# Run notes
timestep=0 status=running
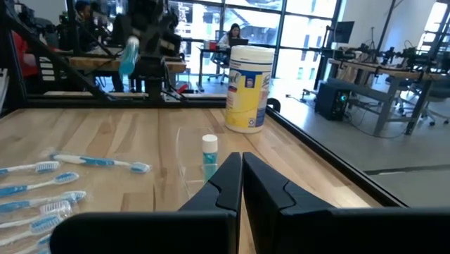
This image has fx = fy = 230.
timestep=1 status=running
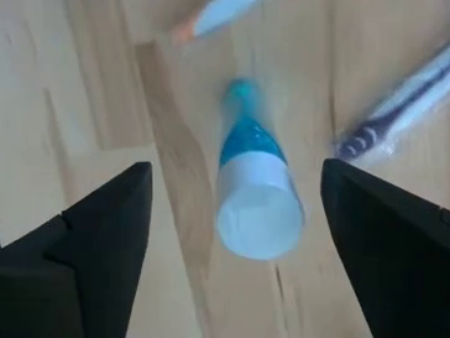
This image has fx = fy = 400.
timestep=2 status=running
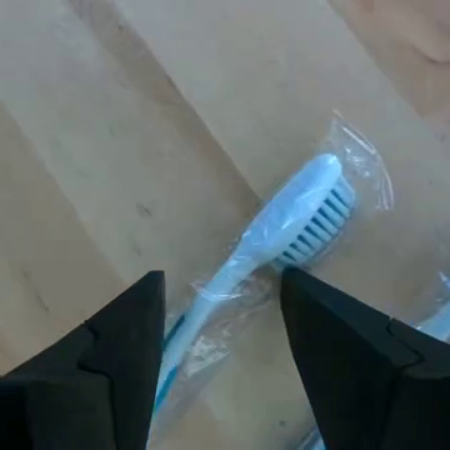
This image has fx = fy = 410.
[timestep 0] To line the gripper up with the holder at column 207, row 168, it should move 0.04m to the left and 0.13m down.
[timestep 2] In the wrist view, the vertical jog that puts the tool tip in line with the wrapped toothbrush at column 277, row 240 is 0.02m up.
